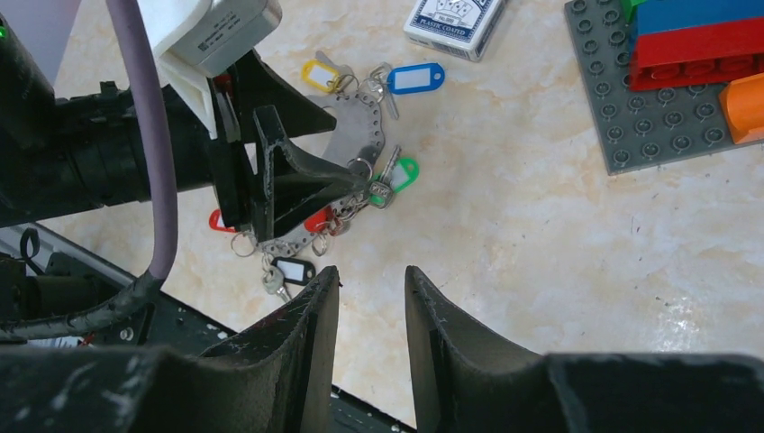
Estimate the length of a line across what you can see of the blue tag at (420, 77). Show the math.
Real span ≈ 4.6 cm
Opposite edges: (389, 82), (444, 74)
Apparent span = √((444 − 389)² + (82 − 74)²) = 56 px
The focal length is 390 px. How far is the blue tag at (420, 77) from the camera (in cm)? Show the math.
Depth = focal length × real span / apparent span = 390 × 4.6 / 56 = 32.0 cm
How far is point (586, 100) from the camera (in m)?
0.27
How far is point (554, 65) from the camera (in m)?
0.28
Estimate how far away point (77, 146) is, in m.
0.18
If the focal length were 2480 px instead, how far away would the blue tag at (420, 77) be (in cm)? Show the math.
Depth = focal length × real span / apparent span = 2480 × 4.6 / 56 = 203.7 cm
